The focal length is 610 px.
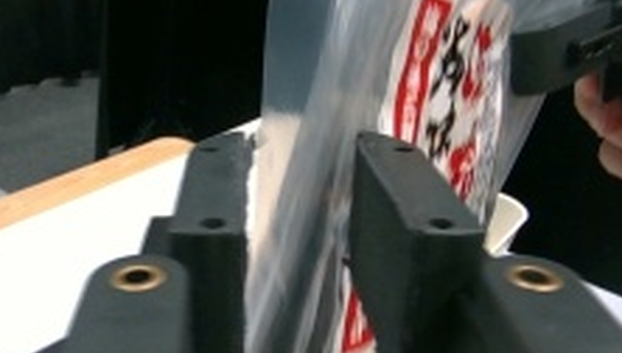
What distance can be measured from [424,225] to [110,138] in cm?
159.6

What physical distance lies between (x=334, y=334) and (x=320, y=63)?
0.168ft

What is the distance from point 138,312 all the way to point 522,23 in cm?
17.6

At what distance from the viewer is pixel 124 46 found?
1.49m

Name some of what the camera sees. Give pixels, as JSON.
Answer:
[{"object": "bag", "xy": [424, 4]}]

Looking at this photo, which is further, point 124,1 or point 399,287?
point 124,1

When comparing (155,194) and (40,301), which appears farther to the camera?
(155,194)

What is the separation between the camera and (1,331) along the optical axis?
382 mm

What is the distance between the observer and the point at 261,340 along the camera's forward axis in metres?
0.11

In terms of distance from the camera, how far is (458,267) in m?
0.08

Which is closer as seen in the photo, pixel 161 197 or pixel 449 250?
pixel 449 250

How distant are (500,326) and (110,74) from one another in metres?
1.55

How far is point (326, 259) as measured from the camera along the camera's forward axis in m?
0.11

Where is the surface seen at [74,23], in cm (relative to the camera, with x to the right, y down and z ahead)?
(-99.9, -64.3, 252.7)

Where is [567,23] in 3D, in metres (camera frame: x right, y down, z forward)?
(0.082, -0.049, 0.206)

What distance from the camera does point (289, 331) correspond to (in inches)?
4.19

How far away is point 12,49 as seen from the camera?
234.0 cm

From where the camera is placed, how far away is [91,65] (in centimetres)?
268.3
